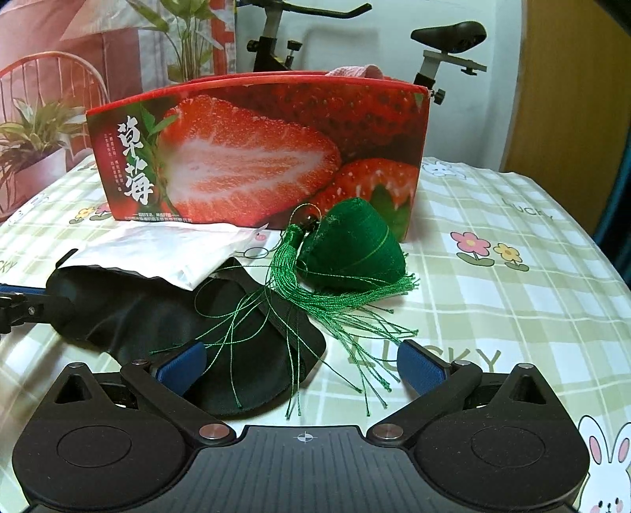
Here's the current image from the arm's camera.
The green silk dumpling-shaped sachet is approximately 2.5 in in width.
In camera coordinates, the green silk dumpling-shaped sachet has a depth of 6.2 in.
